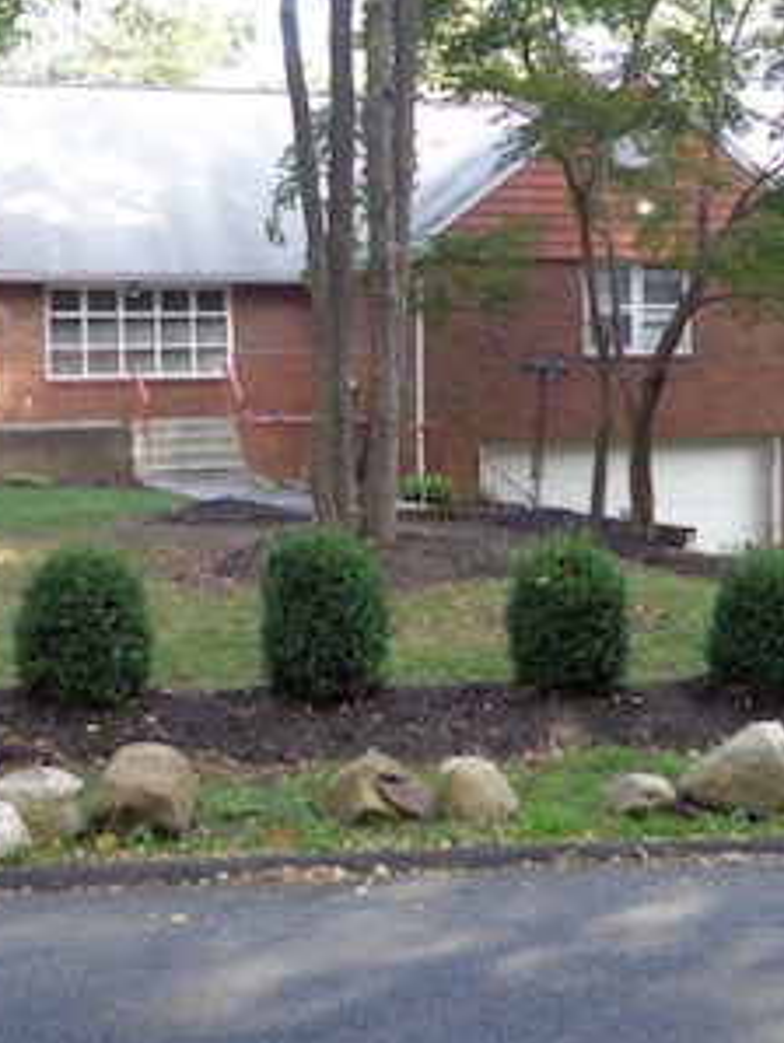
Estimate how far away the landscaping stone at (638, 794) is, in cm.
733.6
